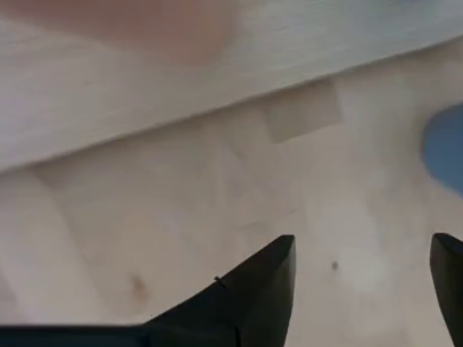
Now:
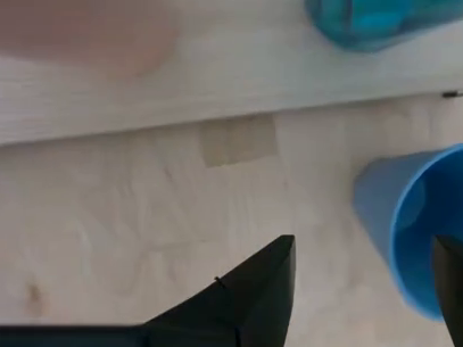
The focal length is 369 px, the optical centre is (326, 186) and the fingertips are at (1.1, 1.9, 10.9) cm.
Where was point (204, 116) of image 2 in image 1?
[265, 90]
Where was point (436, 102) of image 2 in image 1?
out of view
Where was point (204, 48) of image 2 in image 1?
[262, 19]
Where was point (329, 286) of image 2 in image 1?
[408, 244]
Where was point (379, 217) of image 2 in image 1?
out of view
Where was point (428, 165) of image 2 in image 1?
out of view
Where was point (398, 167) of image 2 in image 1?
out of view
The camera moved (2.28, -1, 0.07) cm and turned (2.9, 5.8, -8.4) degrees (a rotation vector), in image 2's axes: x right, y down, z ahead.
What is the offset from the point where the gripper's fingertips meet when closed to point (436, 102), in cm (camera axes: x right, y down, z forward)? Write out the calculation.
Same point in image 1: out of view, so can't triangulate
Estimated depth ~ 25.8 cm
Right of the camera = (x - centre x) * depth / focal length = (436 - 326) * 25.8 / 369 = 7.7 cm
Down from the camera = (y - centre y) * depth / focal length = (102 - 186) * 25.8 / 369 = -5.9 cm
Offset = (right, down, depth) - fingertips = (7.7, -5.9, 25.8) - (1.1, 1.9, 10.9) = (6.6, -7.8, 14.9) cm
Would the fingertips close on that exact spot? no
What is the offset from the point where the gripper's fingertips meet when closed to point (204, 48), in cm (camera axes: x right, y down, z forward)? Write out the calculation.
Same point in image 1: (262, 19)
Lens distortion: small
With the camera's turn undone = (262, 19) rotated by (-2.9, -5.8, 8.4) degrees = (249, 28)
Disparity in x = 249 - 204 = 45 px
Pixels from centre = 249 - 326 = -77 px
Depth = (focal length * move right - pixels from centre * move ahead) / disparity = (369 * 2.28 - (-77) * 0.07) / 45 = (841.32 - (-5.39)) / 45 = 846.71 / 45 = 18.8 cm
Right of the camera = (x - centre x) * depth / focal length = (204 - 326) * 18.8 / 369 = -6.2 cm
Down from the camera = (y - centre y) * depth / focal length = (48 - 186) * 18.8 / 369 = -7.0 cm
Offset = (right, down, depth) - fingertips = (-6.2, -7.0, 18.8) - (1.1, 1.9, 10.9) = (-7.3, -8.9, 7.9) cm
Would the fingertips close on that exact spot? no
